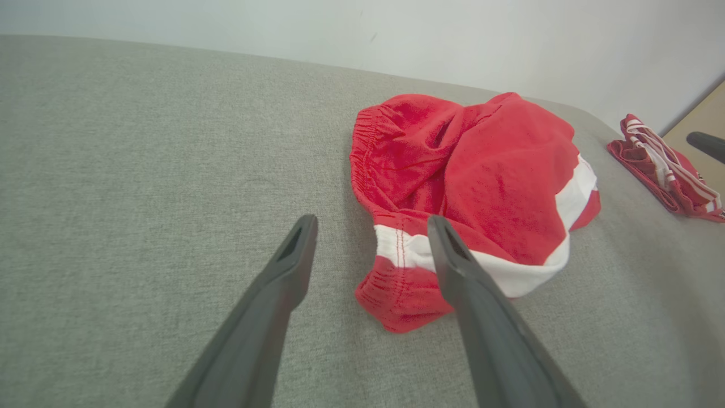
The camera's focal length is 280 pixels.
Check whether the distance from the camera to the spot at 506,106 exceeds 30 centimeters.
No

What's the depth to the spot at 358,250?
~18.1 centimeters

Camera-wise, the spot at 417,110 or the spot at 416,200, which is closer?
The spot at 416,200

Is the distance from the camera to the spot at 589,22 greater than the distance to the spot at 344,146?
Yes

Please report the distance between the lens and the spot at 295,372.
~13.5 centimeters

